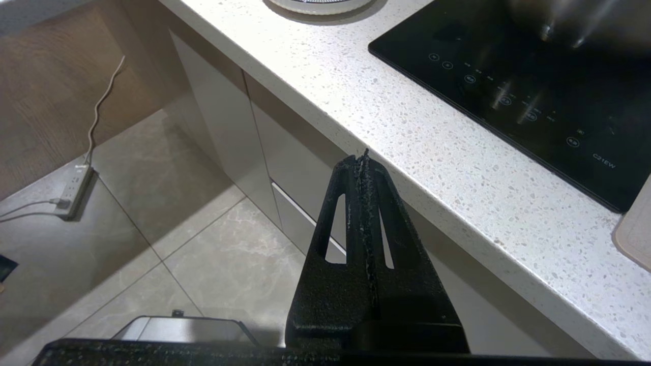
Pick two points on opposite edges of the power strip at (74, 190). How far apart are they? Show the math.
Actual size ~ 21.6 cm
Edges: (62, 218), (86, 165)
Size in pixels = sqrt((86 - 62)**2 + (218 - 165)**2) = 58 px
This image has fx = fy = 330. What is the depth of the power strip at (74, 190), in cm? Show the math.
Distance = focal length * actual size / size in pixels = 330 * 21.6 / 58 = 122.9 cm
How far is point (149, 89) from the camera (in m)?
1.280
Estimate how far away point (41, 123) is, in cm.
135.4
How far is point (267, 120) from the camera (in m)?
0.542
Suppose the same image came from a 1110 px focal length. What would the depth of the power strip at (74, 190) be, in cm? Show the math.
Distance = focal length * actual size / size in pixels = 1110 * 21.6 / 58 = 413.4 cm
